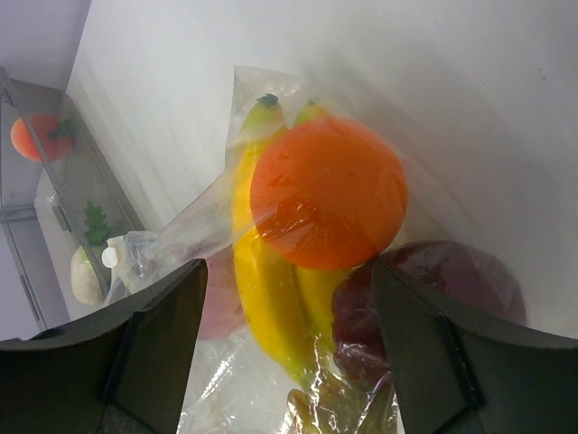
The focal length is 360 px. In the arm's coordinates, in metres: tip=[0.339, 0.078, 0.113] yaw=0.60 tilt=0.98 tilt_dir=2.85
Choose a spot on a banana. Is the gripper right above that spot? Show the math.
Banana: at (265, 276)
Where the gripper would land: (291, 266)
Offset right in the image ≈ -0.020 m
Offset up in the image ≈ -0.009 m
Image right, in the arm's axes = (cos(yaw), sin(yaw)) = (cos(0.60), sin(0.60)) = (0.825, 0.565)
Image up, in the arm's axes = (-sin(yaw), cos(yaw)) = (-0.565, 0.825)
Move = offset right * image right + offset up * image up = -0.020 * (0.825, 0.565) + (-0.009) * (-0.565, 0.825) = (-0.011, -0.019) m
Target = tip + move = (0.339, 0.078) + (-0.011, -0.019) = (0.328, 0.059) m
Distance to move = sqrt((-0.011)^2 + (-0.019)^2) = 0.022 m
Lined up (within 0.02 m)? 0.022 >= 0.02, so no
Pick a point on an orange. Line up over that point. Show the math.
Orange: at (330, 189)
Where the gripper would land: (291, 266)
Offset right in the image ≈ 0.013 m
Offset up in the image ≈ 0.032 m
Image right, in the arm's axes = (cos(yaw), sin(yaw)) = (cos(0.60), sin(0.60)) = (0.825, 0.565)
Image up, in the arm's axes = (-sin(yaw), cos(yaw)) = (-0.565, 0.825)
Move = offset right * image right + offset up * image up = 0.013 * (0.825, 0.565) + 0.032 * (-0.565, 0.825) = (-0.007, 0.034) m
Target = tip + move = (0.339, 0.078) + (-0.007, 0.034) = (0.332, 0.112) m
Distance to move = sqrt((-0.007)^2 + 0.034^2) = 0.035 m
Lined up before moving (within 0.02 m)? 0.035 >= 0.02, so no
